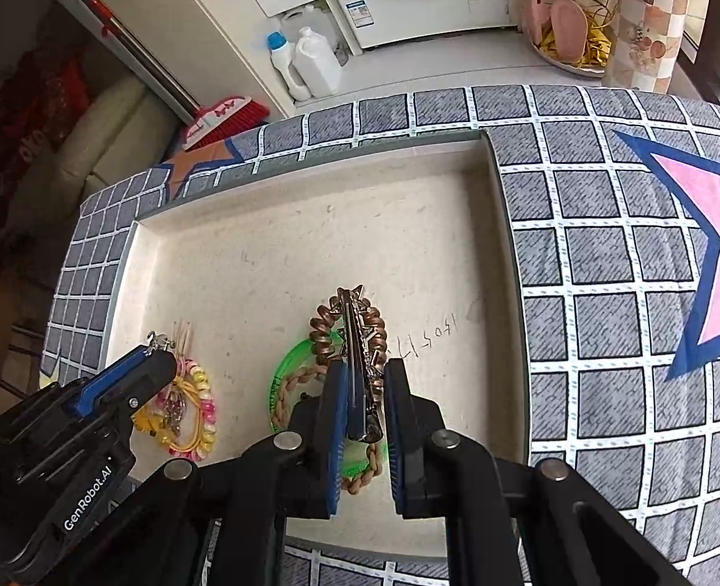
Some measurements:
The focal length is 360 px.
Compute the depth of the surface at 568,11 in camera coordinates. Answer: About 622 millimeters.
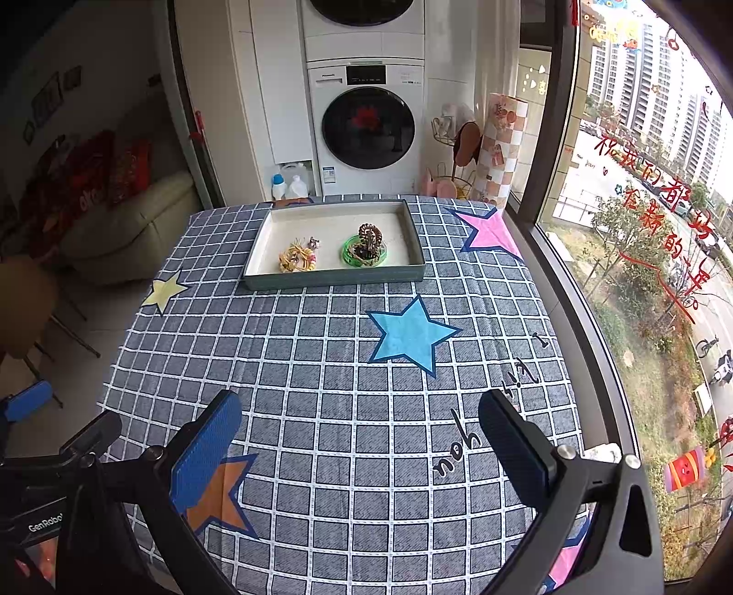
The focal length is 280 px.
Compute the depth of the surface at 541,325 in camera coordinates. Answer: About 385 millimeters.
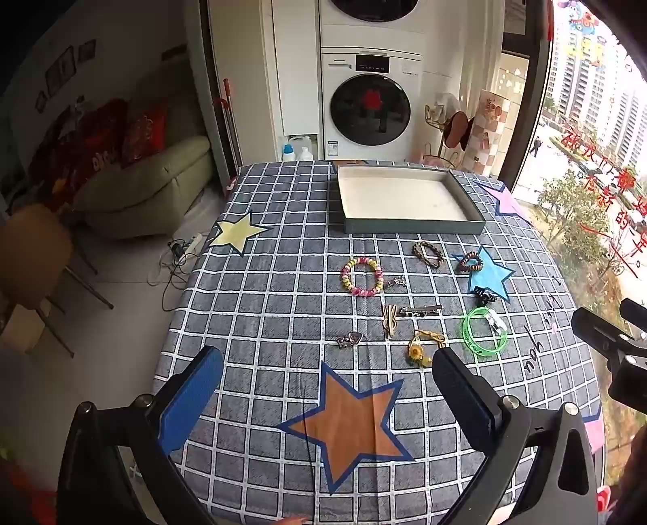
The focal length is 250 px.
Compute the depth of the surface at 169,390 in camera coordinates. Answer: About 70 millimeters.
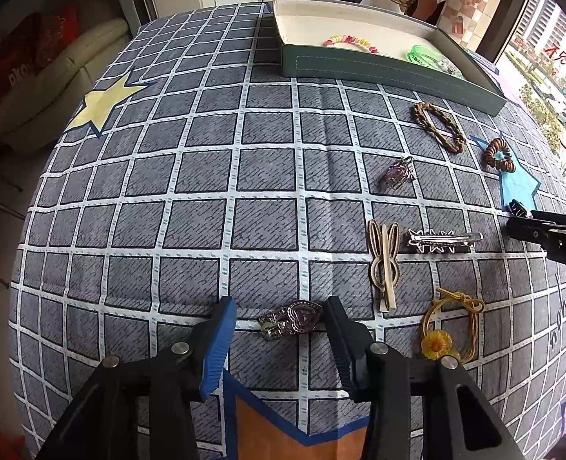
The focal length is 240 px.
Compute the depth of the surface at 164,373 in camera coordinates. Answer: About 60 millimeters.
